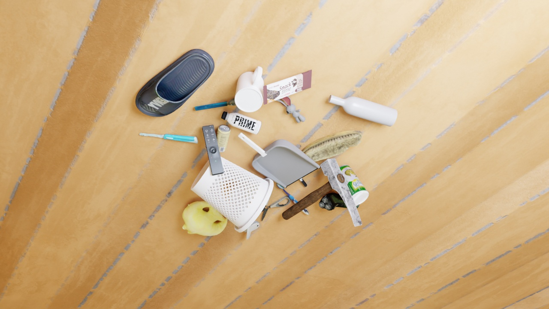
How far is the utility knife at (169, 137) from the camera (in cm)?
120.5
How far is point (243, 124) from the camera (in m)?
1.127
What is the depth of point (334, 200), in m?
1.315
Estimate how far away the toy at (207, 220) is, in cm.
140.1
